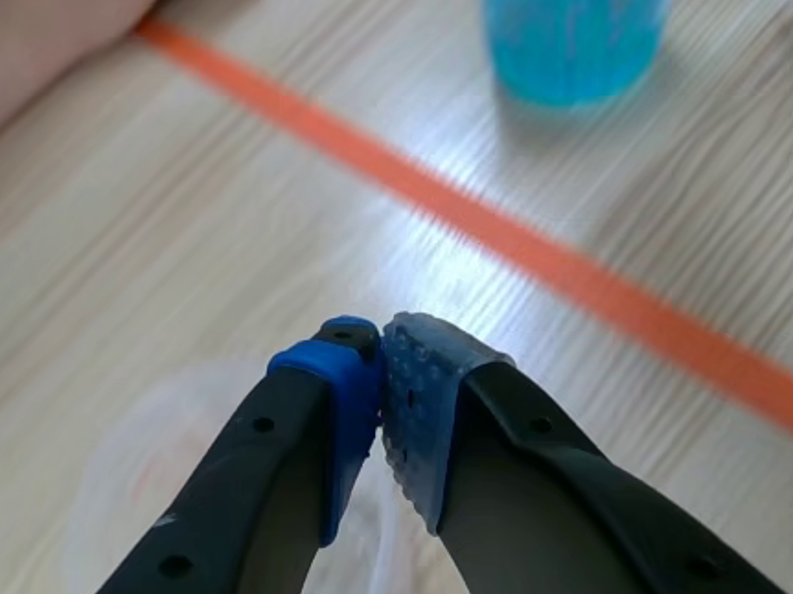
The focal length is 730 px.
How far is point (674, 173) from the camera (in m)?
0.294
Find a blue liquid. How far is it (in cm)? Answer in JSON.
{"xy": [573, 8], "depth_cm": 27.2}
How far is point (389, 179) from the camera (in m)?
0.334
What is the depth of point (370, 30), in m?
0.382
